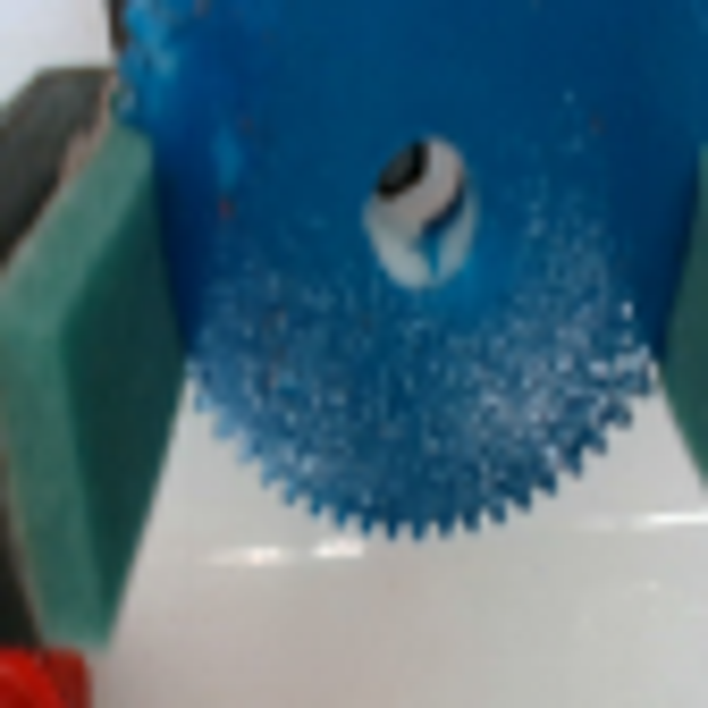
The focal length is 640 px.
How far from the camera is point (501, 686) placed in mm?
335

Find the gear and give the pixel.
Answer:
(391, 358)
